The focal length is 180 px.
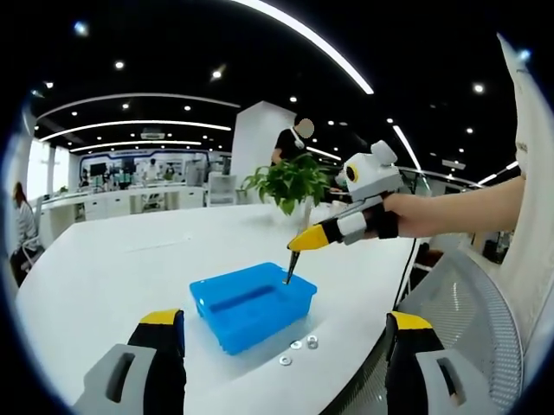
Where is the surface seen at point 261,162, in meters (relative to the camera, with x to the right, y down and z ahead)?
(-0.443, -1.103, 3.020)

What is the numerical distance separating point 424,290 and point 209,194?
290.1 cm

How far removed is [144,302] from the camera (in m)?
0.231

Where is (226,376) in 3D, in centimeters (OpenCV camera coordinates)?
(-7.1, 17.4, 15.0)

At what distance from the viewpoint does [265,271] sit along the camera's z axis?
34.2 centimetres

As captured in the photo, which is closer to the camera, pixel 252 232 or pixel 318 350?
pixel 318 350

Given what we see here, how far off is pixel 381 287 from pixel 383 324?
13.7cm

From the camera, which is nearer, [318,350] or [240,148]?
[318,350]

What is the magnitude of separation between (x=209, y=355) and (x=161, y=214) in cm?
91.7

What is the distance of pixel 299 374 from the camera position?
166 millimetres

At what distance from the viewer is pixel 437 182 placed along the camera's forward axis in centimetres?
383.1

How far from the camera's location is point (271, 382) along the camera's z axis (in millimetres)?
152

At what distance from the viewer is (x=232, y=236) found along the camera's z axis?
25.03 inches

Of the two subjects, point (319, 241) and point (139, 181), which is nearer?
point (319, 241)

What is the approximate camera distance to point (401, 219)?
218mm

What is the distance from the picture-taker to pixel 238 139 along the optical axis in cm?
343.1

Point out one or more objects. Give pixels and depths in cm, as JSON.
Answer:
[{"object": "potted plant", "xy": [290, 181], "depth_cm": 72.5}, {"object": "blue container", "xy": [252, 304], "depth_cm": 29.2}]

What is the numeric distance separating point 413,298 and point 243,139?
371.8 cm
